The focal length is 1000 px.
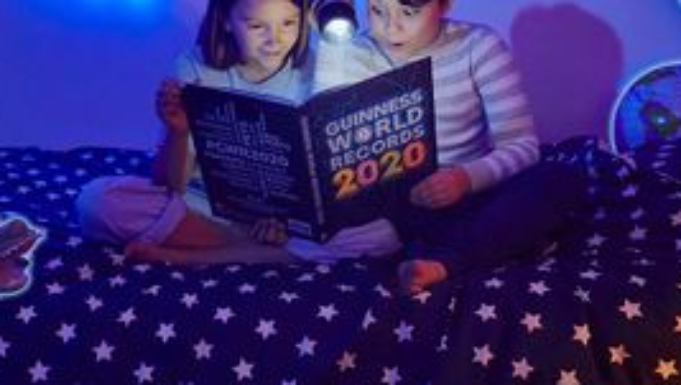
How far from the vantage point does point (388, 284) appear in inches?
67.7

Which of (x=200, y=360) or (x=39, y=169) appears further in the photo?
(x=39, y=169)

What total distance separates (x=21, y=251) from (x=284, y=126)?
507 millimetres

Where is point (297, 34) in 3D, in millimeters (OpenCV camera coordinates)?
(-82, -296, 1866)

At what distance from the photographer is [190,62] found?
6.29 ft

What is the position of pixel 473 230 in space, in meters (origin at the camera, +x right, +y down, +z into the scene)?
(0.23, 0.07, 1.81)

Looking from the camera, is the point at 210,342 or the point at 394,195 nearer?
the point at 210,342

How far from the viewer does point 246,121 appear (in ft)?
5.56

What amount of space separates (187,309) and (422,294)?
1.24ft

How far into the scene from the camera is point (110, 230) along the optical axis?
1826 millimetres

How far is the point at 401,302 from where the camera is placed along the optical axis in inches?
63.7

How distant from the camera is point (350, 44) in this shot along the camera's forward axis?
77.4 inches

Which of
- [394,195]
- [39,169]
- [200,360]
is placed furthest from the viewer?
[39,169]

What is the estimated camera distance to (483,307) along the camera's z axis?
1.63m

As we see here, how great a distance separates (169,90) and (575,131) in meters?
1.42

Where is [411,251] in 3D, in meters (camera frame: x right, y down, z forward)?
(0.13, 0.11, 1.84)

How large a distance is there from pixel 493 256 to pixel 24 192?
3.44 ft

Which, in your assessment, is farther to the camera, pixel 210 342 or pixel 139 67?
pixel 139 67

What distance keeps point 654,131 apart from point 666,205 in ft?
2.54

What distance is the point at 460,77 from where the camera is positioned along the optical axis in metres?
1.99

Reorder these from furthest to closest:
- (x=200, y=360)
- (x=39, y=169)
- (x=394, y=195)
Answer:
(x=39, y=169)
(x=394, y=195)
(x=200, y=360)

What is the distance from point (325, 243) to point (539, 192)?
15.7 inches

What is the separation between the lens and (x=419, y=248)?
1.84 m
